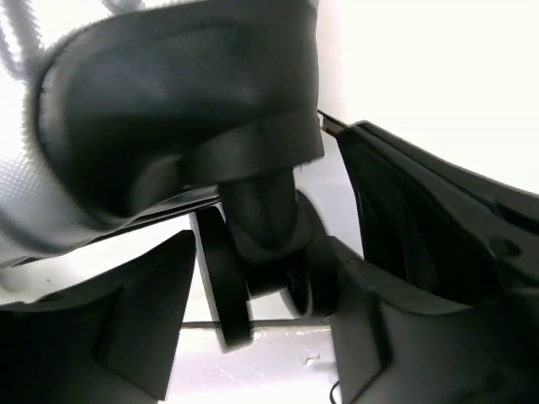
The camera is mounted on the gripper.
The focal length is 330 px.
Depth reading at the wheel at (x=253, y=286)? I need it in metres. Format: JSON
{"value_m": 0.119}

